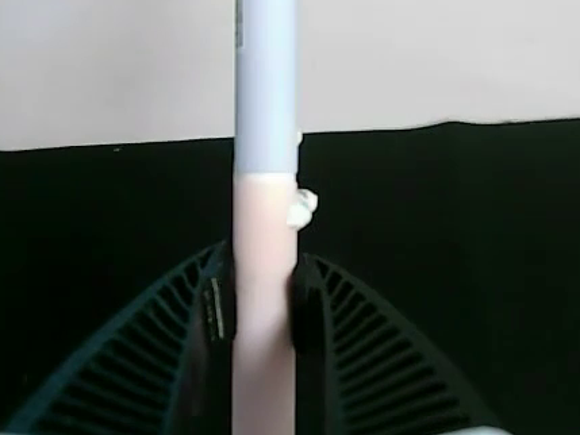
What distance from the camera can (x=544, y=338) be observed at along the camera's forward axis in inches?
15.90

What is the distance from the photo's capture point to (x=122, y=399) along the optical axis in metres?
0.09

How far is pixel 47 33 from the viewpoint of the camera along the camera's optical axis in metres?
0.46

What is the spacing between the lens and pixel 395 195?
1.570 ft

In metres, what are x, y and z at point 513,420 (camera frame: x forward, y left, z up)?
(0.380, -0.132, -0.120)

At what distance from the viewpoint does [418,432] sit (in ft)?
0.29

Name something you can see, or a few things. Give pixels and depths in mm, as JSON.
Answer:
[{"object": "pen", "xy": [267, 57], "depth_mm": 133}]

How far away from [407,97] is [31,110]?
32.0cm

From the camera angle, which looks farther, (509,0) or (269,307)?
(509,0)

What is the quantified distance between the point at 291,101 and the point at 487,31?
1.160 ft

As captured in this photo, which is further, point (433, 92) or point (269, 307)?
point (433, 92)

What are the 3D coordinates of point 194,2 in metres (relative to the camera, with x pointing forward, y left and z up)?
(0.427, 0.069, 0.154)

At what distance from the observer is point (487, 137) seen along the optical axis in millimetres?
496

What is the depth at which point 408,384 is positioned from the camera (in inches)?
3.84

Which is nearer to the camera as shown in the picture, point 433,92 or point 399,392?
point 399,392

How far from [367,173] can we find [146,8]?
211 mm

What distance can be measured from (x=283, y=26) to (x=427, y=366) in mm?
77

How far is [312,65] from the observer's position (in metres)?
0.47
